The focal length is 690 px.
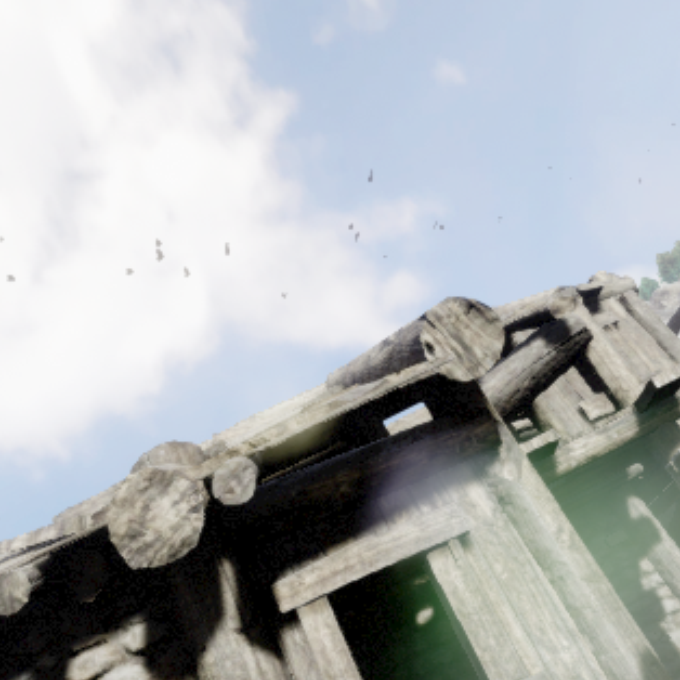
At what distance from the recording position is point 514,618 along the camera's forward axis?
4136 millimetres

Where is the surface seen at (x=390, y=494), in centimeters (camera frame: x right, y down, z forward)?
(37, 111, 475)

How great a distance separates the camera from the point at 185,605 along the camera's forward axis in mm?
4208

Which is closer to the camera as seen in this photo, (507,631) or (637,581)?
(507,631)

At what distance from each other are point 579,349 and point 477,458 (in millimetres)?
3666

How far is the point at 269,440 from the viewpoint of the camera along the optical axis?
170 inches

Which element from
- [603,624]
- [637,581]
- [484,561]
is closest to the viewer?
[603,624]

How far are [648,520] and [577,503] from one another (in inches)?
39.7

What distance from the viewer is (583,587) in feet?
13.5

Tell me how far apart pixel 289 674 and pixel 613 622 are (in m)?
2.03

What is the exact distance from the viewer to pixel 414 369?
4457 millimetres

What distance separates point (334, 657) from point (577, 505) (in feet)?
18.7

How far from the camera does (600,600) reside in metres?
4.08

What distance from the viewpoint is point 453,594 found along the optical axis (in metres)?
4.24

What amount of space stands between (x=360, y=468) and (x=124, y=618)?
1.85m

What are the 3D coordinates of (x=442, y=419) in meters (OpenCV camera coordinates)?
(0.75, 0.60, 4.92)

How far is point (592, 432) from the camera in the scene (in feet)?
24.1

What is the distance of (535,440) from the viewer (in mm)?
6921

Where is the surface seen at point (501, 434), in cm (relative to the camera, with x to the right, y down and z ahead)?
(116, 70, 488)

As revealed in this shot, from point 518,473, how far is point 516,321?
423 centimetres

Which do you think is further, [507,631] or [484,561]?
[484,561]

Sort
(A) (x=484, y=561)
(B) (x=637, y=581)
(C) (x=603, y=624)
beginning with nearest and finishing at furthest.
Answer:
(C) (x=603, y=624) < (A) (x=484, y=561) < (B) (x=637, y=581)
